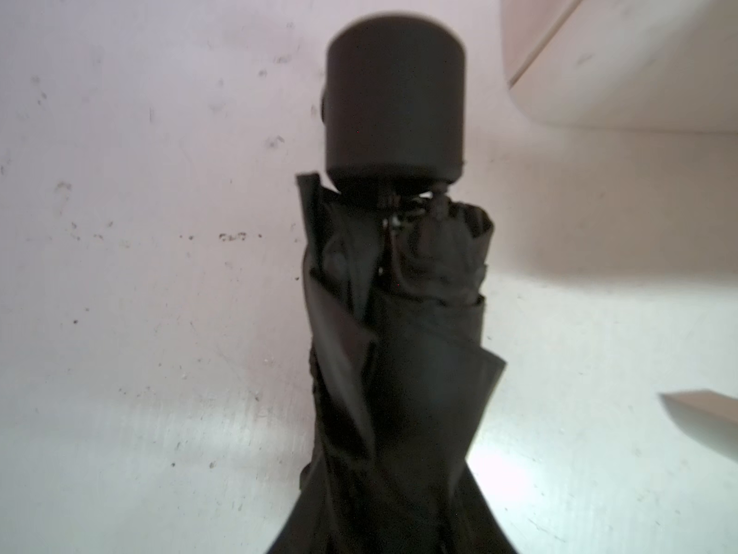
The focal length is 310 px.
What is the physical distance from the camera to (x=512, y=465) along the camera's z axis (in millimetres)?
147

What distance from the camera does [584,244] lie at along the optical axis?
15.1cm

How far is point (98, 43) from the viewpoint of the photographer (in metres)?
0.144

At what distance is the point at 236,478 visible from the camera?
141mm

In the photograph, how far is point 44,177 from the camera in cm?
14.1

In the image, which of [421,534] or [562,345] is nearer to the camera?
[421,534]

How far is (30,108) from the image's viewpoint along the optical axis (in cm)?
14.2

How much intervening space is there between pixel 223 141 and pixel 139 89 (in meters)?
0.042

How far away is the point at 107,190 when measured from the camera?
0.465 ft

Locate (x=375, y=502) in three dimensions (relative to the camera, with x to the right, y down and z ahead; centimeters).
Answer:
(0.1, 4.0, 6.0)

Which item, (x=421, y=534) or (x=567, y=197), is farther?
(x=567, y=197)

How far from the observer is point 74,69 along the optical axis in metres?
0.143

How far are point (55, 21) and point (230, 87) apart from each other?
7.9 cm

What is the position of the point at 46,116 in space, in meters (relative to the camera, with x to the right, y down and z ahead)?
(-0.140, -0.065, 0.142)

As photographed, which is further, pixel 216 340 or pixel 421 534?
pixel 216 340

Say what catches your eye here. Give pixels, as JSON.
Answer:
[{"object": "umbrella", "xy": [397, 336]}]

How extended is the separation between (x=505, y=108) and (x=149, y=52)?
0.169 meters
